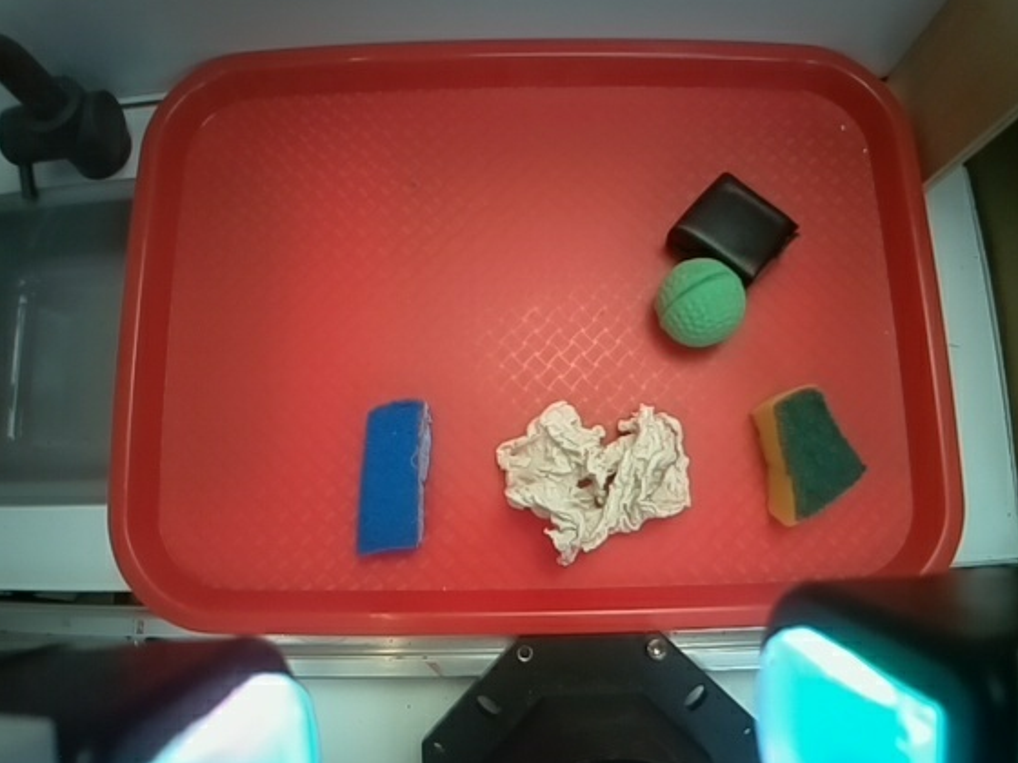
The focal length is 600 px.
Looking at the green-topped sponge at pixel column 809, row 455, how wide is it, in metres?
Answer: 0.039 metres
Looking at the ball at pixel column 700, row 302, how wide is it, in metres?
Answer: 0.041 metres
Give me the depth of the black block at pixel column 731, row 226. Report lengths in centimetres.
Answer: 28.8 centimetres
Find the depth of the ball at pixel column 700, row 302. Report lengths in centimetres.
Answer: 27.1 centimetres
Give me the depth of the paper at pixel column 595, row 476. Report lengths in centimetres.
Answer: 27.5 centimetres
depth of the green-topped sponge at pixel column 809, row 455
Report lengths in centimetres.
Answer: 27.0 centimetres
